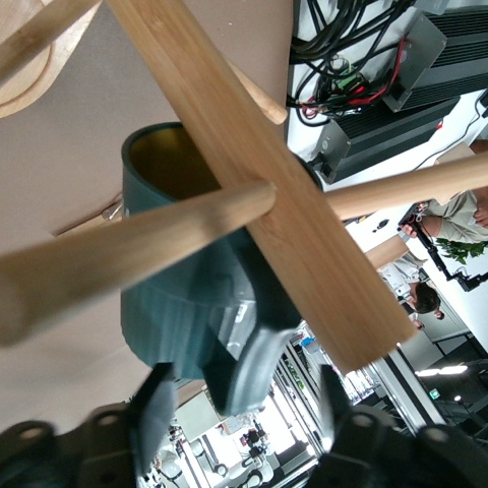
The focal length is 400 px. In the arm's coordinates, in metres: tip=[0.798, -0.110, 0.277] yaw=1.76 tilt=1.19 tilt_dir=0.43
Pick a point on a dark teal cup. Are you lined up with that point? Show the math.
Dark teal cup: at (217, 315)
Where the gripper would land, going straight down: (27, 8)
Gap right in the picture ≈ 0.007 m
Gap up in the picture ≈ 0.028 m (measured parallel to the ground, though from here the point appears below the landing spot)
Picture right, in the arm's axes = (cos(yaw), sin(yaw)) = (cos(1.76), sin(1.76)) = (-0.188, 0.982)
Picture up, in the arm's axes = (-sin(yaw), cos(yaw)) = (-0.982, -0.188)
Move = gap right · picture right + gap up · picture up = 0.007 · (-0.188, 0.982) + 0.028 · (-0.982, -0.188) = (-0.029, 0.002) m
Target = tip + move = (0.798, -0.110) + (-0.029, 0.002) = (0.769, -0.108) m
Distance to move = √((-0.029)² + 0.002²) = 0.029 m
Lined up (within 0.02 m)? 0.029 ≥ 0.02, so no
